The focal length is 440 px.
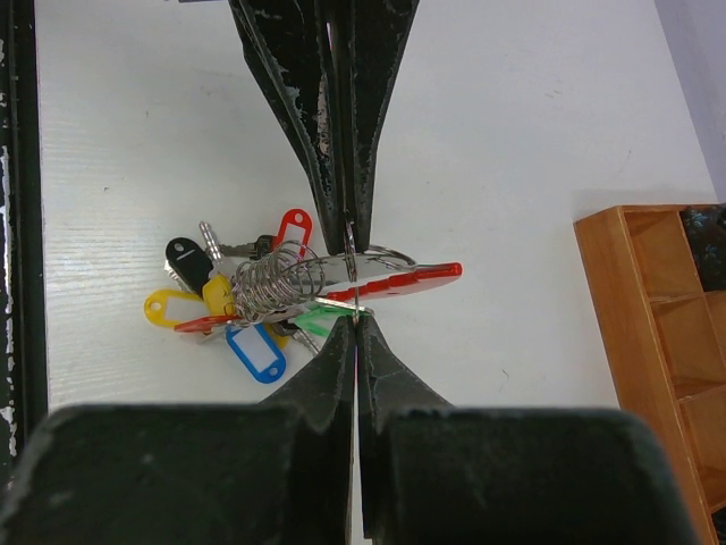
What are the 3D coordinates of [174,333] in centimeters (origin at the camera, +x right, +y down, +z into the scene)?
(-11.3, 3.5, 26.4)

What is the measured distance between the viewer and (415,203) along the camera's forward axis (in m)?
0.36

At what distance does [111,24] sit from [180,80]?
0.05 metres

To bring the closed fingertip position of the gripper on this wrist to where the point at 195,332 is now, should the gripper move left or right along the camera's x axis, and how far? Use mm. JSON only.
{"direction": "left", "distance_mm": 97}

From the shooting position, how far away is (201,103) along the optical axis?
30.3cm

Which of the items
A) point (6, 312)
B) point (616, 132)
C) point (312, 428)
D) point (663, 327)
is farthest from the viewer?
point (616, 132)

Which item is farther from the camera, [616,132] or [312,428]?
[616,132]

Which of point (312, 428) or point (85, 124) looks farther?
point (85, 124)

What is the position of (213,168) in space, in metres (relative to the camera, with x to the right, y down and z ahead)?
(-0.100, -0.071, 0.297)

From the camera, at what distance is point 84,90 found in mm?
275

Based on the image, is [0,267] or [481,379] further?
[481,379]

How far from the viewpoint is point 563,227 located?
42.1 cm

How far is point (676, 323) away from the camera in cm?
42.6

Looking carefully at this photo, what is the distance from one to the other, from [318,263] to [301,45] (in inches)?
2.81

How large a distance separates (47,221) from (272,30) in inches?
8.77

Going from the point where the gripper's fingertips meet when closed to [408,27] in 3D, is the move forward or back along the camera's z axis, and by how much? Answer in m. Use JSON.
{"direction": "back", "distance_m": 0.046}

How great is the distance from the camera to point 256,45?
10.1 cm

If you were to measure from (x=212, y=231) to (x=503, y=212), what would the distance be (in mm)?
248

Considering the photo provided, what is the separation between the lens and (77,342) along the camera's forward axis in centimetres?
24.3

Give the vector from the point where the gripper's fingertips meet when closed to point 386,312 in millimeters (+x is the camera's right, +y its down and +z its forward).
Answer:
(19, 11, 175)

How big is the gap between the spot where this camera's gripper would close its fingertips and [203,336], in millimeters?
155

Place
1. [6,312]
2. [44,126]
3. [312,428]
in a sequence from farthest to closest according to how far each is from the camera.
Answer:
[44,126]
[6,312]
[312,428]

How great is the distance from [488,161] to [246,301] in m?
0.28

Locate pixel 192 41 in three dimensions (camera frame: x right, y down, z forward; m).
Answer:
(-0.121, -0.165, 0.312)

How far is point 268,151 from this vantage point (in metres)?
0.32

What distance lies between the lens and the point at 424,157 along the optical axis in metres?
0.37

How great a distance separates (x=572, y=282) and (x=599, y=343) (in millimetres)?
61
